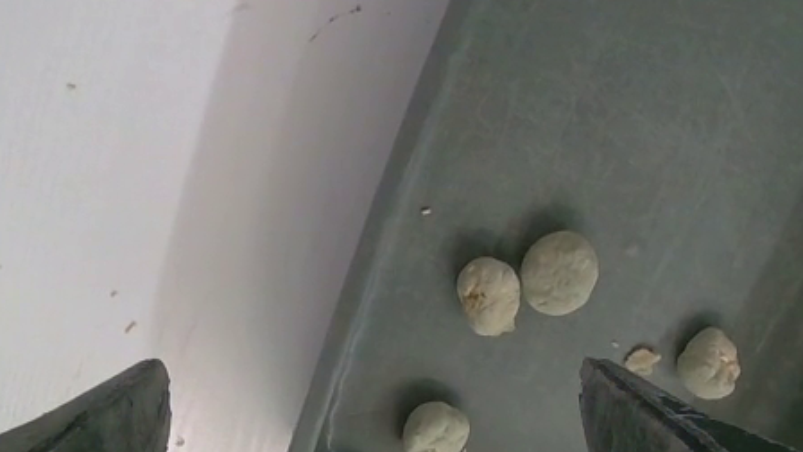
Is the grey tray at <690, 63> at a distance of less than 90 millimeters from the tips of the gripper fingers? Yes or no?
no

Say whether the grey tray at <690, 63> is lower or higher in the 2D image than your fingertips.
higher

